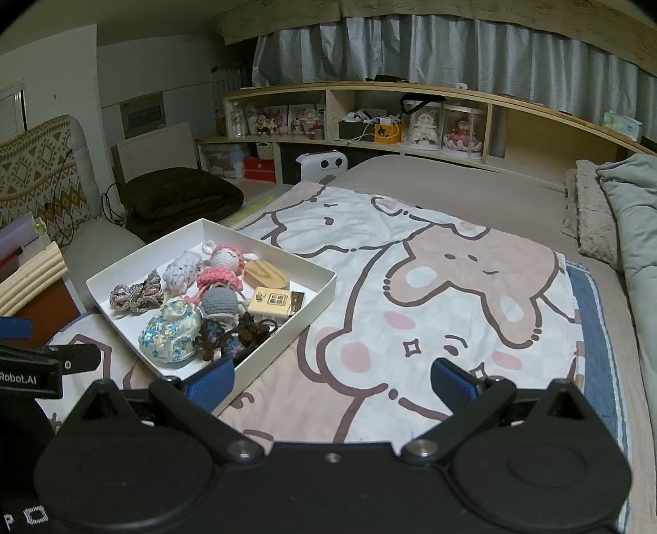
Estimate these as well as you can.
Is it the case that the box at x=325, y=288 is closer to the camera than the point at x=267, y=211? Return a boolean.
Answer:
True
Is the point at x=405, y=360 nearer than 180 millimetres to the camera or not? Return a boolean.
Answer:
False
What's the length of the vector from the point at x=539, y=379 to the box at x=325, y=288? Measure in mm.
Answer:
322
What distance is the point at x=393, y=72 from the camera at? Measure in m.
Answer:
1.259
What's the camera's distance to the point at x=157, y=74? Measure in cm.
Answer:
161.6
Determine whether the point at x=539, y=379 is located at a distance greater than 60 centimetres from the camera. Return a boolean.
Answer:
False
